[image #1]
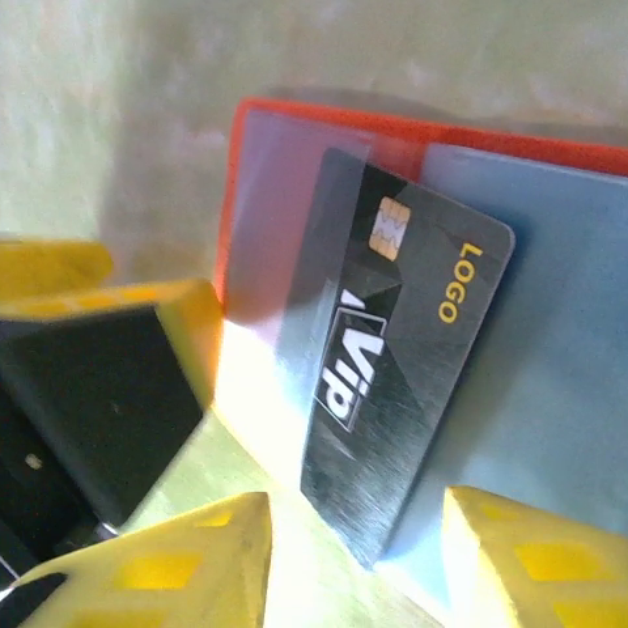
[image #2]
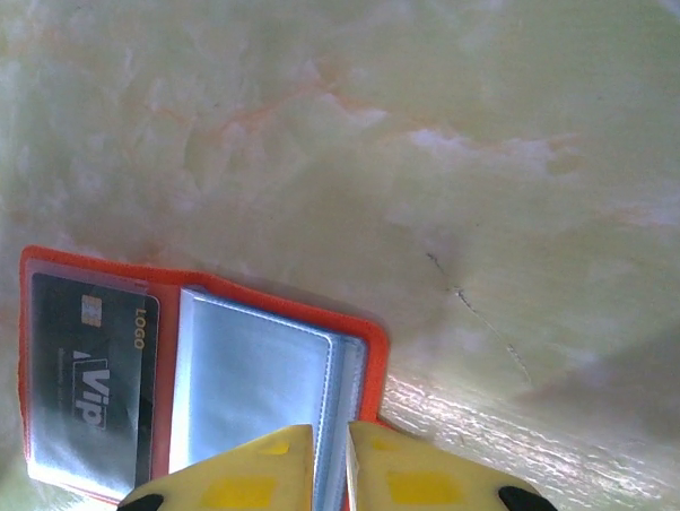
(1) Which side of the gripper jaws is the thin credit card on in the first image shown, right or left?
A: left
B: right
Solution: B: right
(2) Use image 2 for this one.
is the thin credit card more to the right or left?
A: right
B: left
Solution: B: left
